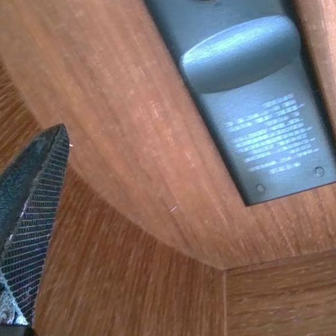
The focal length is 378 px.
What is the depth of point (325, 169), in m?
0.174
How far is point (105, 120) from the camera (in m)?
0.192
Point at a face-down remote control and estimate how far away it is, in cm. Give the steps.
Location: (252, 82)
Endpoints: (184, 79), (296, 24)
Size in the image = sqrt((296 - 184)^2 + (79 - 24)^2) = 125 px
Physical size: about 4.7 cm
Depth = focal length * physical size / size in the image = 378 * 4.7 / 125 = 14.2 cm
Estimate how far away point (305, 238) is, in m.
0.222
